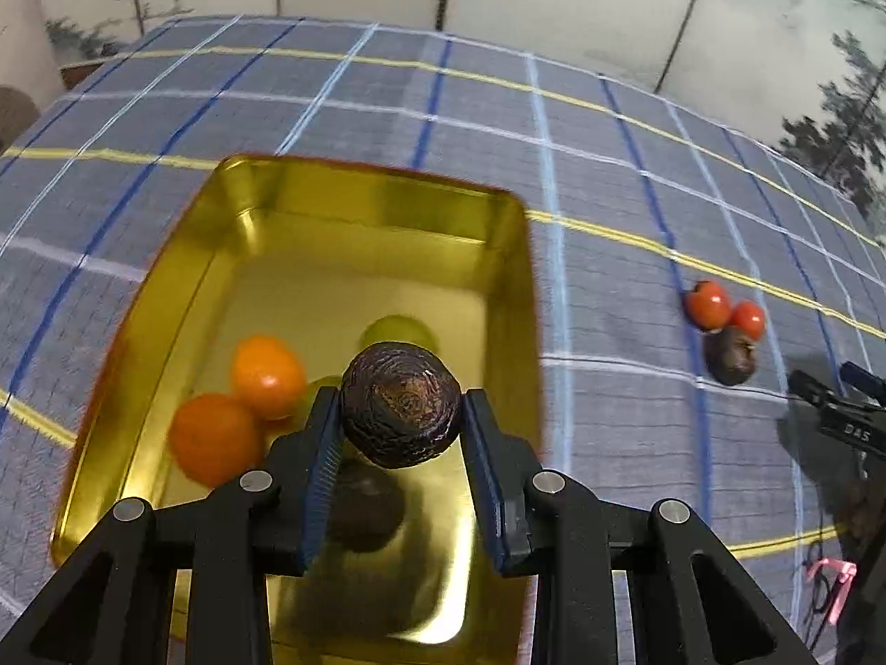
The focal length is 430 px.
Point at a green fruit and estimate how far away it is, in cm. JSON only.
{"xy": [396, 327], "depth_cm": 18.9}
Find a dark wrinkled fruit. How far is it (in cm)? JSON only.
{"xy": [399, 399], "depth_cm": 10.5}
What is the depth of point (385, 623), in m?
0.138
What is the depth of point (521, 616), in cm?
10.9
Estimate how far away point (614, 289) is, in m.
0.256
